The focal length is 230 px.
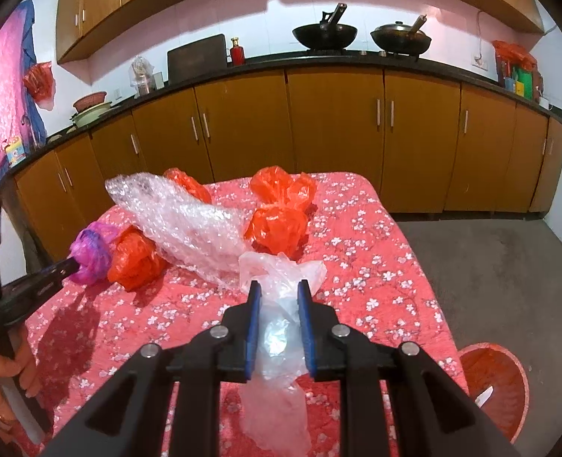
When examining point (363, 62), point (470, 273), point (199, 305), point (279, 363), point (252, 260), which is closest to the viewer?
point (279, 363)

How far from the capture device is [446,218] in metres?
1.027

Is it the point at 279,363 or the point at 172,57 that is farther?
the point at 172,57

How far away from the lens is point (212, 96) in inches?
31.81

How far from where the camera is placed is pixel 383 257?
224mm

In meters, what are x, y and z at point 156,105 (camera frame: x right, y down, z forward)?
(-0.572, -0.565, 0.835)

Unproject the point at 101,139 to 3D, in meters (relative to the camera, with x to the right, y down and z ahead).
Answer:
(-1.020, -0.511, 0.943)

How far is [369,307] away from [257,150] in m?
0.872

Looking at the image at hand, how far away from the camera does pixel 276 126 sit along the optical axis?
86.5cm

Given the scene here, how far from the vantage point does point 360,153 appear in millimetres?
890

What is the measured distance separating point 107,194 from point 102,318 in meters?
1.325

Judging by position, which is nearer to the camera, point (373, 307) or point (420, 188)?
point (373, 307)

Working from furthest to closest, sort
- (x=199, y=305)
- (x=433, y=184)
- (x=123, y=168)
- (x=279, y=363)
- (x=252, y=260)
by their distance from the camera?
(x=123, y=168), (x=433, y=184), (x=199, y=305), (x=252, y=260), (x=279, y=363)

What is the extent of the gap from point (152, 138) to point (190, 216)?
1.015 meters

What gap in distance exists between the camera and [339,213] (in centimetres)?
29.7

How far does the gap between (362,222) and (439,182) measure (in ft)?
3.039

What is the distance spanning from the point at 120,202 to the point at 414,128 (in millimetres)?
1008

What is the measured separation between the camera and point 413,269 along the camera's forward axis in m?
0.205

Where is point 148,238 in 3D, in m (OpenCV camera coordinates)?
(-0.139, 0.010, 0.214)

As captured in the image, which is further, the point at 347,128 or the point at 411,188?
the point at 411,188

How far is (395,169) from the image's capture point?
2.960ft

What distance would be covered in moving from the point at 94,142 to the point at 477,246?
2158mm

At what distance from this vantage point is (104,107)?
1.175 metres
